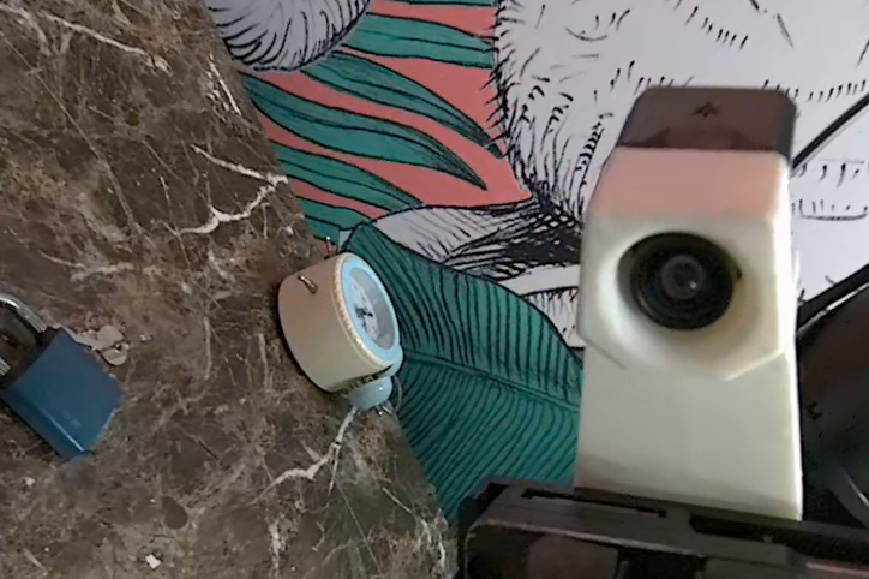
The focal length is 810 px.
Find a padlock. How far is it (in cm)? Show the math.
Location: (61, 389)
Opposite edges: (4, 404), (70, 333)
Span in pixels = √((70 - 4)² + (404 - 333)²) = 97 px
Real span ≈ 4.1 cm
Depth = focal length · real span / span in pixels = 810 · 4.1 / 97 = 34.2 cm
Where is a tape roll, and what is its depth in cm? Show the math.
Location: (341, 329)
Opposite edges: (295, 357), (394, 312)
Span in pixels = √((394 - 295)² + (357 - 312)²) = 109 px
Real span ≈ 7.9 cm
Depth = focal length · real span / span in pixels = 810 · 7.9 / 109 = 58.7 cm
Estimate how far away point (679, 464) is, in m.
0.17
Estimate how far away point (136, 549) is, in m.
0.38
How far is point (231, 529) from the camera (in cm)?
44.7
